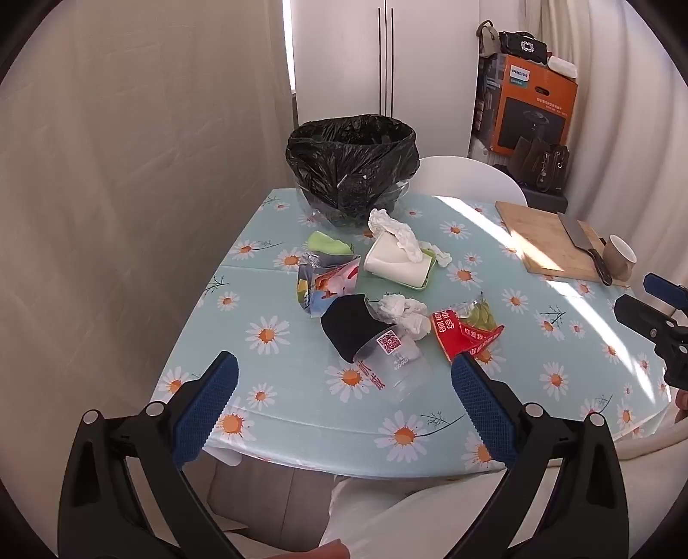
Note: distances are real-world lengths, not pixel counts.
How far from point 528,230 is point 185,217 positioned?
851mm

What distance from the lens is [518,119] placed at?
2.839 ft

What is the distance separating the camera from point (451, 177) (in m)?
0.66

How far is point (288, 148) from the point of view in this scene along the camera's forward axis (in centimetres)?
39.9

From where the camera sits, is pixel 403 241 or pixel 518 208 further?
pixel 518 208

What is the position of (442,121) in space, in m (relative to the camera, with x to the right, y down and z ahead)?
(0.546, -0.872, 1.194)

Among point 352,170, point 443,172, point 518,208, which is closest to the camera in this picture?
point 352,170

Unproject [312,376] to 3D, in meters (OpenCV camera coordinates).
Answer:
(-0.038, 0.120, 0.313)

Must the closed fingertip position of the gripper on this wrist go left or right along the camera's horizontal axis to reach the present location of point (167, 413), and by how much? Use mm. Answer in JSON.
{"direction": "left", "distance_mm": 54}

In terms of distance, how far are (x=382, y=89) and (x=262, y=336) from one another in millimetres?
1370

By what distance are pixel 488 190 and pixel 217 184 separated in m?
0.80

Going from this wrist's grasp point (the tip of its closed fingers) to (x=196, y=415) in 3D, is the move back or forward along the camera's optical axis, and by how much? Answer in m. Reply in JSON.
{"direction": "back", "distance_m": 0.061}

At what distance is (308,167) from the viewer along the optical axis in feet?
1.32

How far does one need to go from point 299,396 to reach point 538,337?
0.36 meters

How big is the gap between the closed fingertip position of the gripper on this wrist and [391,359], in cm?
14.5

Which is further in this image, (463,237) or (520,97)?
(520,97)

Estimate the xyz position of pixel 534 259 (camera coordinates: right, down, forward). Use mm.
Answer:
(380, -41, 426)

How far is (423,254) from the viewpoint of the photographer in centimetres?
37.8

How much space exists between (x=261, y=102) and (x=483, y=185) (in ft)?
2.94

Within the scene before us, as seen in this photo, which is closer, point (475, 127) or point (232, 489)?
point (232, 489)

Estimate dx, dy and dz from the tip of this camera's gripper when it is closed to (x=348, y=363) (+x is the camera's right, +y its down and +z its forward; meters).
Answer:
(0.007, 0.072, 0.193)

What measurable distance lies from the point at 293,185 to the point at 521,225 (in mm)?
1127

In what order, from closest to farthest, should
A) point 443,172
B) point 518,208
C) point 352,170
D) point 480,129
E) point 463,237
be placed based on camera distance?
point 352,170, point 463,237, point 518,208, point 443,172, point 480,129

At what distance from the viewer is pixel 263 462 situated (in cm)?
83.3

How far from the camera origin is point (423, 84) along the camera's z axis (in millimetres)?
1066

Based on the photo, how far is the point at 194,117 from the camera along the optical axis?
54.0 cm

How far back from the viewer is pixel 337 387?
30.2 cm
